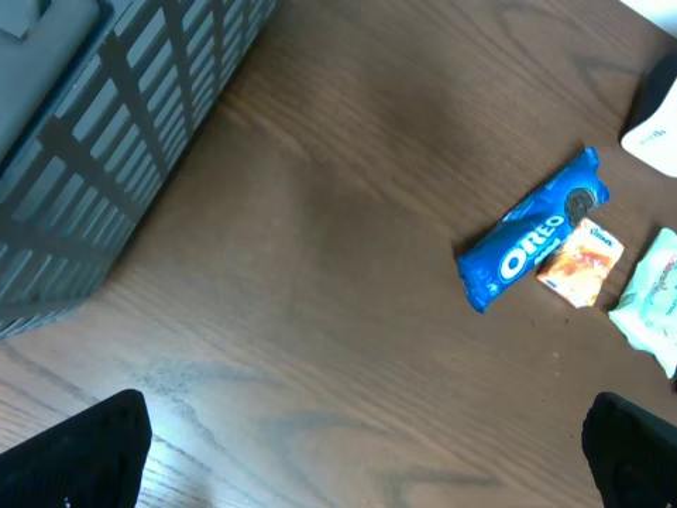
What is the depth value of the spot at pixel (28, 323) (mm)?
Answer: Maybe 267 millimeters.
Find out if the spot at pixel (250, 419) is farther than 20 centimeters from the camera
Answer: Yes.
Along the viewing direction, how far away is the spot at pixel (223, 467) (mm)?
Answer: The camera is 368 millimeters from the spot at pixel (223, 467).
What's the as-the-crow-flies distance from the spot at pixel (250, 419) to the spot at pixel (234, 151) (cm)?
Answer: Straight line: 22.5 centimeters.
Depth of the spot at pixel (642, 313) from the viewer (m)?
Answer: Somewhere near 0.415 meters.
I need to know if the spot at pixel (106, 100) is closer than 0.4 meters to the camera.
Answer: Yes.
